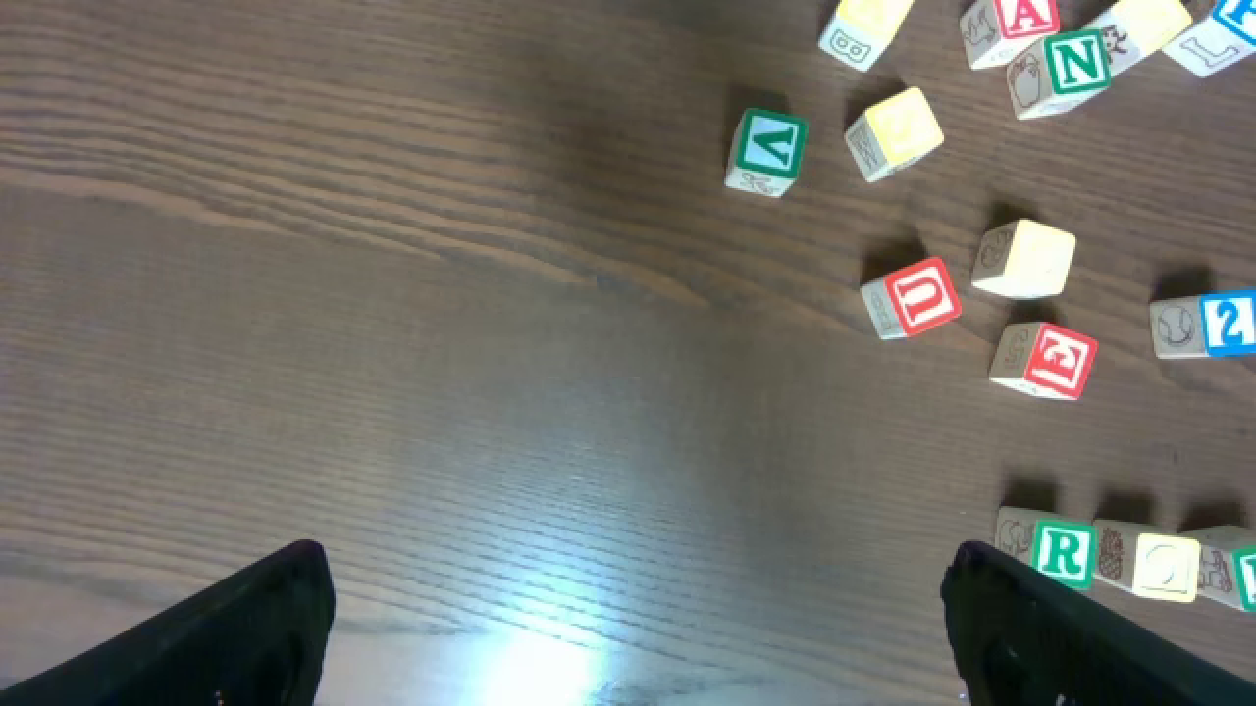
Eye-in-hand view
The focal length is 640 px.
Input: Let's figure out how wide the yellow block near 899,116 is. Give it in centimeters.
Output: 2.9 cm or so.
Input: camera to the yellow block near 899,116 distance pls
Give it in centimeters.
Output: Roughly 29.9 cm.
